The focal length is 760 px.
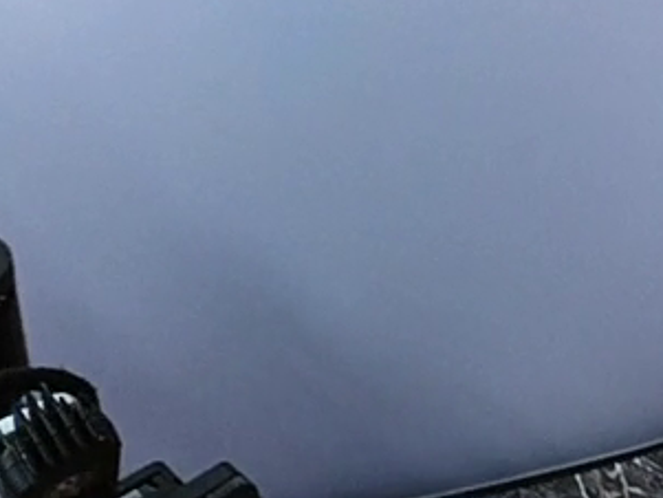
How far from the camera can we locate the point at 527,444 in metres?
0.708

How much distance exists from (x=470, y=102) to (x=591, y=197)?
142 mm

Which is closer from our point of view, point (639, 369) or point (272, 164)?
point (272, 164)

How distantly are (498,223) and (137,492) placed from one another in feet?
1.333

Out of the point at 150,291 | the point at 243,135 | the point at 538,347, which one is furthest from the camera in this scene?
the point at 538,347

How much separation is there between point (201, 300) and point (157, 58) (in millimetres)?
190

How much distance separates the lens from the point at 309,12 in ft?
1.629

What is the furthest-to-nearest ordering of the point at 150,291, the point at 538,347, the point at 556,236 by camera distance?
the point at 538,347
the point at 556,236
the point at 150,291

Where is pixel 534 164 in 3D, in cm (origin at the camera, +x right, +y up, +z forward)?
(15.9, 6.6, 57.5)

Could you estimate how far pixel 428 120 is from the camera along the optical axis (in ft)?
1.786

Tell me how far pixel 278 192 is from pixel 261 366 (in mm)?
153

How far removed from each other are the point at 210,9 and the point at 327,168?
0.470 feet

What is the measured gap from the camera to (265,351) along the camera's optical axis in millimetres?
612

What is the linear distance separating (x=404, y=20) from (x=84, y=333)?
0.342m

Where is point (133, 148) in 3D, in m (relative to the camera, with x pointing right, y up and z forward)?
(-0.141, 0.068, 0.521)

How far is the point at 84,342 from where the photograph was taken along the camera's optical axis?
0.583 metres

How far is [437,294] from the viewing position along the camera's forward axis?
2.014ft

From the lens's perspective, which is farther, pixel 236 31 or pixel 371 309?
pixel 371 309

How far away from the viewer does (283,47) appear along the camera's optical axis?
0.504 meters

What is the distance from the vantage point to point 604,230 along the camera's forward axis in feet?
2.018

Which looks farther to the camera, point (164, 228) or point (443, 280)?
point (443, 280)

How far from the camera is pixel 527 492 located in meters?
0.657

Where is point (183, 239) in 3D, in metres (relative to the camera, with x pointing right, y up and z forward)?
(-0.110, 0.006, 0.557)
